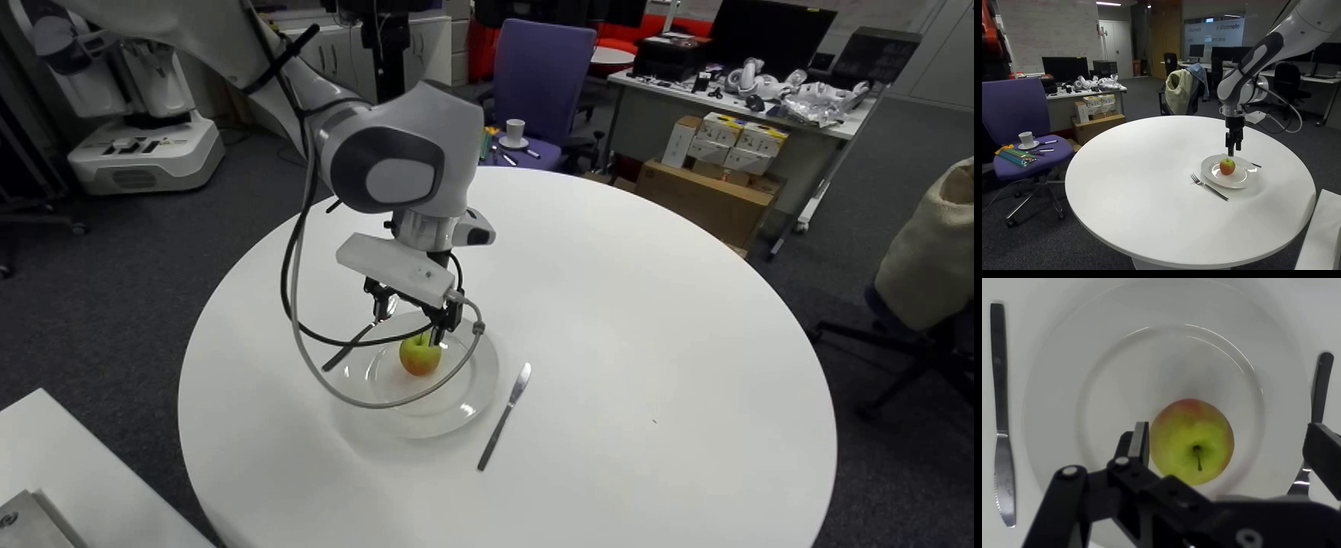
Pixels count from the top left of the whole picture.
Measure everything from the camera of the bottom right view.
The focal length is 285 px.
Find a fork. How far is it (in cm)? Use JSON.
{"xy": [1320, 387], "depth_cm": 29.4}
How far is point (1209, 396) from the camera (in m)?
0.275
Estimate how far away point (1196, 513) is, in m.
0.080
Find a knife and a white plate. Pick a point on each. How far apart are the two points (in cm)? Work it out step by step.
Knife: pixel (1002, 409), depth ≈ 25.4 cm
White plate: pixel (1165, 293), depth ≈ 25.7 cm
Gap in the image plane ≈ 17.9 cm
Depth gap = 25.7 - 25.4 = 0.3 cm
Distance = sqrt(gap in the image plane^2 + depth gap^2) = sqrt(17.9^2 + 0.3^2) = 17.9 cm
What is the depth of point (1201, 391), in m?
0.273
